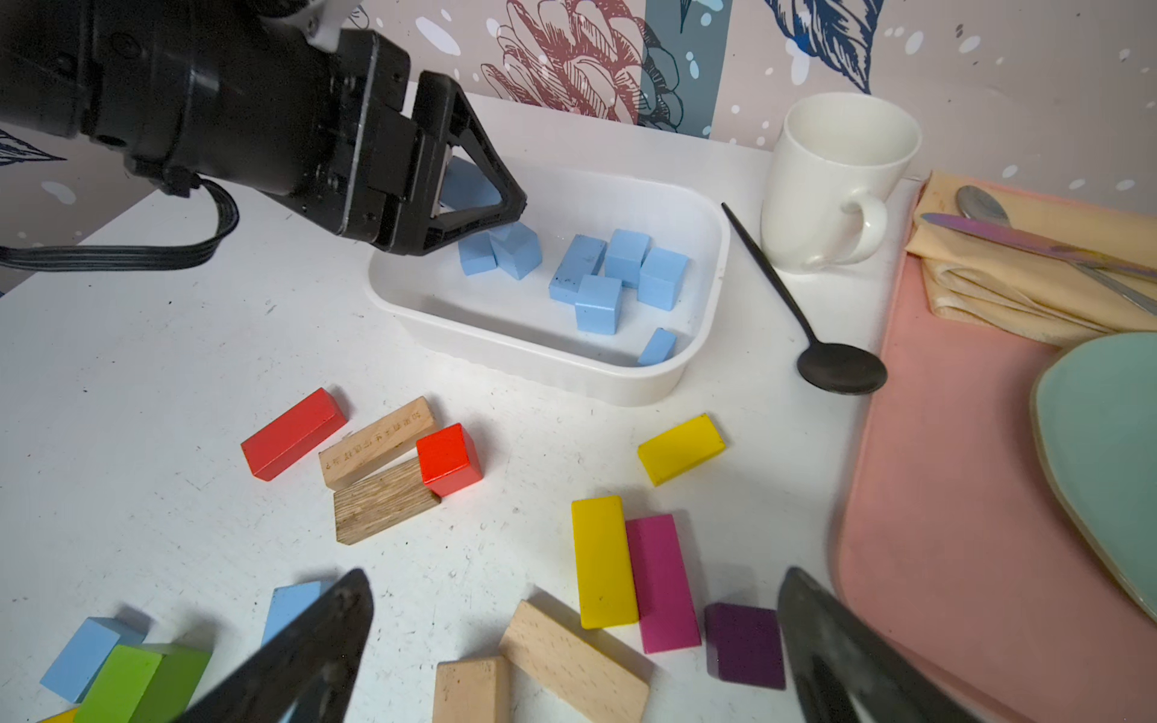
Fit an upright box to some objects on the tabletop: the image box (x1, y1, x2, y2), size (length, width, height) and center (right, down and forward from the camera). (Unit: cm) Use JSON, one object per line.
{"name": "red block", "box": [416, 424, 483, 497], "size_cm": [3.3, 3.0, 2.9], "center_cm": [-8.0, 6.1, 26.0]}
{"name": "wooden block", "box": [334, 459, 441, 545], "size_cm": [5.8, 3.1, 1.5], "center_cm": [-12.1, 8.3, 25.7]}
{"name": "black spoon", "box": [722, 203, 888, 395], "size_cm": [14.4, 4.2, 2.4], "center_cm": [14.6, -2.6, 29.9]}
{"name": "red block", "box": [241, 389, 346, 481], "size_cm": [6.2, 3.1, 1.5], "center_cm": [-19.8, 4.9, 28.6]}

